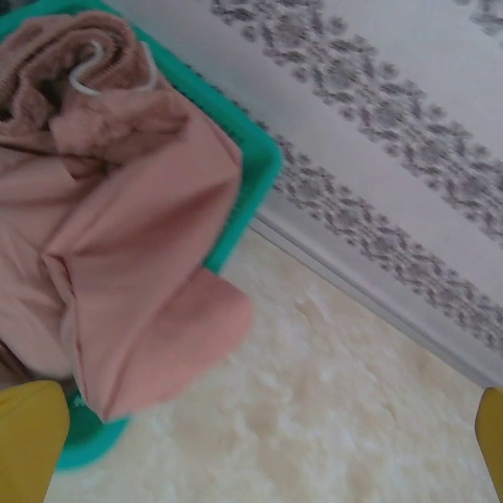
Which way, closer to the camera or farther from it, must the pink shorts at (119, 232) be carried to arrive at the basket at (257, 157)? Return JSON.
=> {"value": "farther"}
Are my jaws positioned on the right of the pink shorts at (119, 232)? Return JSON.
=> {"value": true}
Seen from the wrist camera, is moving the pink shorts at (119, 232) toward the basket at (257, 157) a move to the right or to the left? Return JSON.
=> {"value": "right"}
